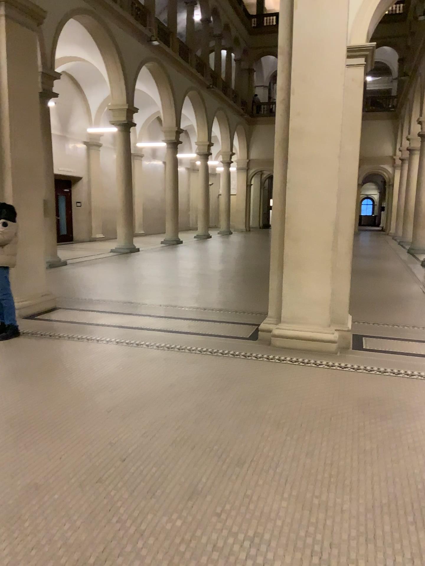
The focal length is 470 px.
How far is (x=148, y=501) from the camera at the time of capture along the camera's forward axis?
2.47m

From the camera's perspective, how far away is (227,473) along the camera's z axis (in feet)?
9.02

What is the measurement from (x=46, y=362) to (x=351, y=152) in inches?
150

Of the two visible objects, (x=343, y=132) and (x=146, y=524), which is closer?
(x=146, y=524)

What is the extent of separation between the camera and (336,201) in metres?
4.97

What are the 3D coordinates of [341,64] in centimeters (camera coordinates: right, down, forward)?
(129, -213, 470)

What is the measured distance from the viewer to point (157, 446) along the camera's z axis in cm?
304

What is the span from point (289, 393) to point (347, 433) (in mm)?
737

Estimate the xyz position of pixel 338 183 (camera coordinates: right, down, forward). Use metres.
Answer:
(1.34, -0.98, 4.95)

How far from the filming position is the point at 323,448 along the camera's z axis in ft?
9.98

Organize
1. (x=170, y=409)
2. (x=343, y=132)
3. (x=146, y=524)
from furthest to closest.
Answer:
(x=343, y=132), (x=170, y=409), (x=146, y=524)

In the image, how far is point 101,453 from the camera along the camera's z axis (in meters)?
2.94

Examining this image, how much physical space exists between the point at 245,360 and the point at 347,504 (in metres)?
2.37

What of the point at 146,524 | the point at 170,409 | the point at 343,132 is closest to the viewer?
the point at 146,524

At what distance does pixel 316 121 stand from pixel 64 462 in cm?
393

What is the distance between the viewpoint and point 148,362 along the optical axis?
4.68m

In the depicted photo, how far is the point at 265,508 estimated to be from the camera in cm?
243

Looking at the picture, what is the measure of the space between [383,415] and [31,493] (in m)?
2.48

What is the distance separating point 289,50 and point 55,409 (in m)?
4.06

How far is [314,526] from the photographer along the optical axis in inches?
90.8

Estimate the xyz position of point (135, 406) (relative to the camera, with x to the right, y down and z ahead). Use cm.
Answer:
(-59, 100, 363)

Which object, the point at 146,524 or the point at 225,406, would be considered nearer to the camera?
the point at 146,524
